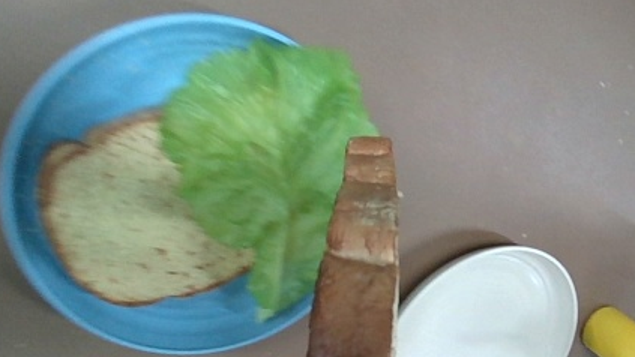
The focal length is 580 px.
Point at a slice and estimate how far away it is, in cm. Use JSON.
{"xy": [122, 230], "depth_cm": 31.9}
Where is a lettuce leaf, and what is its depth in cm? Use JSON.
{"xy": [261, 120], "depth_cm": 29.5}
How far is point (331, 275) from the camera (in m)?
0.12
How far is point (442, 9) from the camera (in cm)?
37.7
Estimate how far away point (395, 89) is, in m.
0.39
